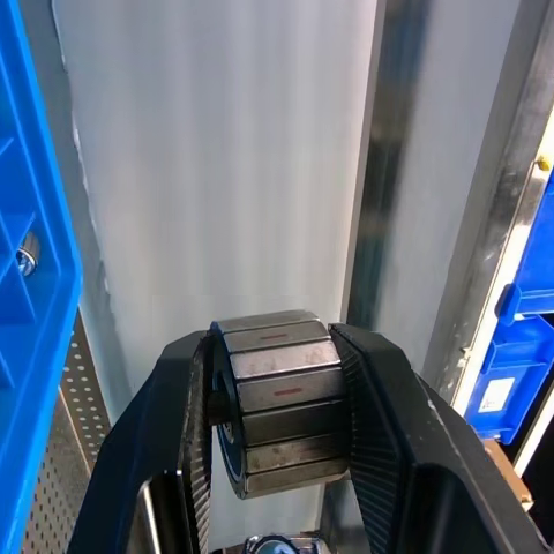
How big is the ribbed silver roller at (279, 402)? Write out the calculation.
Actual span ≈ 3.6 cm
Edge pixels: (265, 314), (294, 487)
Span in the image = √((294 - 265)² + (487 - 314)²) = 175 px
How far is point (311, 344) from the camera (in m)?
0.091
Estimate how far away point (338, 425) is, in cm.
8.6
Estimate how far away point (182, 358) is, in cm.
8.6
